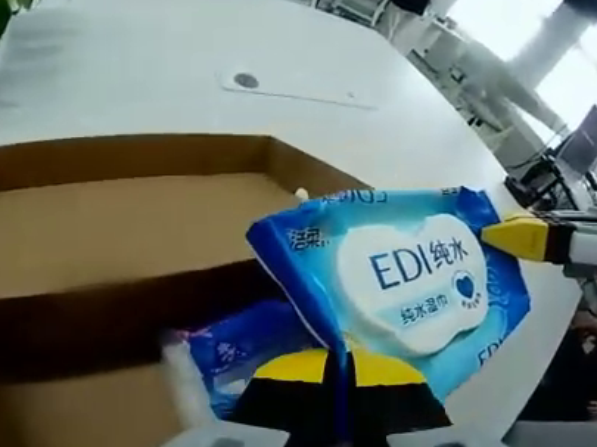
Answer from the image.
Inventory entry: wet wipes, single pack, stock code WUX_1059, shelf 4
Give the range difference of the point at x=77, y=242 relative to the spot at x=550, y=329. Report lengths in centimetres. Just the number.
-23.5
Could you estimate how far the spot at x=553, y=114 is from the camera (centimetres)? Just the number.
284.3
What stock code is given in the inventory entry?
WUX_1059
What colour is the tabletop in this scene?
The tabletop is white.
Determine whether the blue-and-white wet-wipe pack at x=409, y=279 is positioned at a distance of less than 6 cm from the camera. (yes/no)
no
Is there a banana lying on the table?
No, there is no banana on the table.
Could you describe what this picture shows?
A gripper with yellow-and-black fingertips is at a blue-and-white pack labelled EDI, beside an open brown cardboard container on a white table, with another bluish pack behind it.
